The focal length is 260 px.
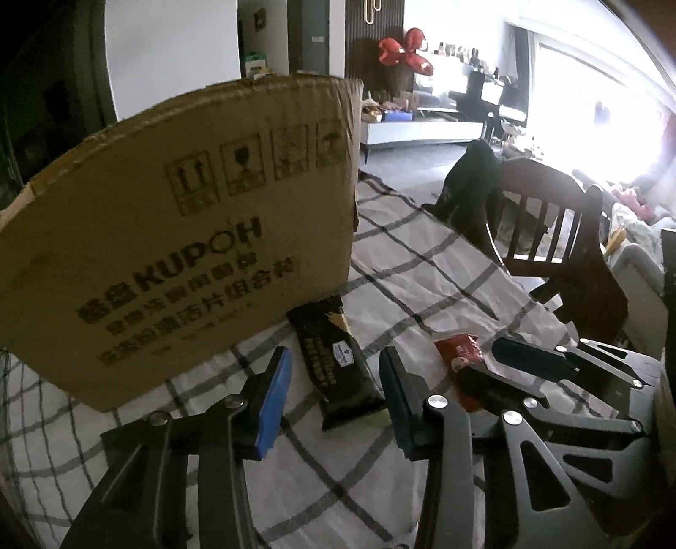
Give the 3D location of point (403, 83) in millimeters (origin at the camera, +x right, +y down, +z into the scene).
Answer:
(645, -1918, 1827)

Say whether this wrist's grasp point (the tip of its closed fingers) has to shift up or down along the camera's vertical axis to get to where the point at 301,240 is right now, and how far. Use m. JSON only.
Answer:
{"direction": "up", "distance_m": 0.060}

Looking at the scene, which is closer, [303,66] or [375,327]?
[375,327]

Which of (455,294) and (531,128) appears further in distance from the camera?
(531,128)

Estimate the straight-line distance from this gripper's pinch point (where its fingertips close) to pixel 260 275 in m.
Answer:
0.059

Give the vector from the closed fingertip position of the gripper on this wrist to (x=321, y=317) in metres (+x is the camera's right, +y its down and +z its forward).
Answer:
(-0.009, -0.014, 0.046)

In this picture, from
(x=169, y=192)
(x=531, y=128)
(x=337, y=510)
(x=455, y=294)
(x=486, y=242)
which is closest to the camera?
(x=169, y=192)

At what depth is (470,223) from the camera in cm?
32.8

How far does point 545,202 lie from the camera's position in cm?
32.6

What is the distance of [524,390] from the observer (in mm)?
89

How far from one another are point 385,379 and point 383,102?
252.4 centimetres

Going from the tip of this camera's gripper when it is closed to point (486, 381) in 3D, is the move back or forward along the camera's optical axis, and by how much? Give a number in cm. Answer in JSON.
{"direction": "back", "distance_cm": 2.2}

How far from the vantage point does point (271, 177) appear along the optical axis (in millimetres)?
102

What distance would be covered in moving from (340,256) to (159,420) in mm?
141

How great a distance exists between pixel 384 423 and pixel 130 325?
0.497ft

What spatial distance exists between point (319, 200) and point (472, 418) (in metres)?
0.118

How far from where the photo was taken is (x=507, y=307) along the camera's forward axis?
189 millimetres

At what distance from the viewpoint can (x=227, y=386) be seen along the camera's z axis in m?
0.151

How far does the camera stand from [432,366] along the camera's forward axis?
0.162m

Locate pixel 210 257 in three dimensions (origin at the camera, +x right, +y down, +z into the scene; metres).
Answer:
(-0.058, -0.014, 0.110)

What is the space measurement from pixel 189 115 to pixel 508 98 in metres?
4.220

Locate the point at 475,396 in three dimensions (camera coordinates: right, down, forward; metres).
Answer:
(0.074, 0.058, 0.114)

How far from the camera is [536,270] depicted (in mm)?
391

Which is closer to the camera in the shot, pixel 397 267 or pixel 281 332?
pixel 281 332

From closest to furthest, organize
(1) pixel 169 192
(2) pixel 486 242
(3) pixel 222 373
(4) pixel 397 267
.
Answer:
1. (1) pixel 169 192
2. (3) pixel 222 373
3. (4) pixel 397 267
4. (2) pixel 486 242

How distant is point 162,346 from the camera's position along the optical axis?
124 millimetres

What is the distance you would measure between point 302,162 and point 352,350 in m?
0.111
